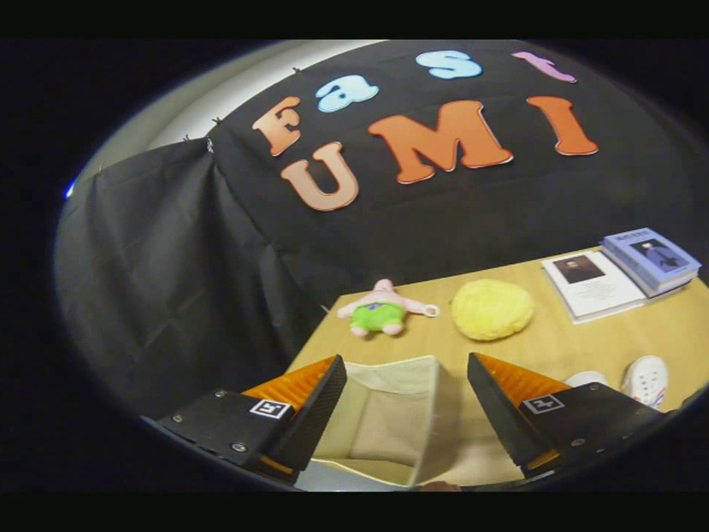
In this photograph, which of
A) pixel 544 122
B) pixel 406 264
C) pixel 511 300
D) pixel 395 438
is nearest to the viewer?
pixel 395 438

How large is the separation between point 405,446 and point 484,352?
240mm

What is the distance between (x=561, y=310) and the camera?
350 mm

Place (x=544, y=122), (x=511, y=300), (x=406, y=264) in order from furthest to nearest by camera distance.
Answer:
(x=406, y=264), (x=544, y=122), (x=511, y=300)

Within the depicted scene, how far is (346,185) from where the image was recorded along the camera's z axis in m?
0.802

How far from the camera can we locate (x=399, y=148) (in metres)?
0.663

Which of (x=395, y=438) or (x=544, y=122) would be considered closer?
(x=395, y=438)

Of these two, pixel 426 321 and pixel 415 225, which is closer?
pixel 426 321

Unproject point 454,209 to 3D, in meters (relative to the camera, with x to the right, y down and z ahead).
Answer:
(0.305, -0.208, 0.691)

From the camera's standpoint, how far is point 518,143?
1.632 ft

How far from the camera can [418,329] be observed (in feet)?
1.699

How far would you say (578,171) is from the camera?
0.436 m

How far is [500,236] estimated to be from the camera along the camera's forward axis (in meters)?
0.664

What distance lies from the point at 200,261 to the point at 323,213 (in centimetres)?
52.3

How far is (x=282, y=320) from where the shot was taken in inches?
40.17

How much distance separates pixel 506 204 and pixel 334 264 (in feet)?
2.277

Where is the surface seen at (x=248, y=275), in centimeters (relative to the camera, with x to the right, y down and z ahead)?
(-45.0, 3.9, 95.2)

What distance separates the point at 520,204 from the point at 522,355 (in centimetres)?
53.3

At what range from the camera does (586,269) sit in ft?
1.243

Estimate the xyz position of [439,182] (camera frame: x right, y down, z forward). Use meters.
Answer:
(0.247, -0.300, 0.669)

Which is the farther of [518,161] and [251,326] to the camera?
[251,326]

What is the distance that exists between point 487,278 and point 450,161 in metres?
0.415

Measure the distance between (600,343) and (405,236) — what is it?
686 millimetres
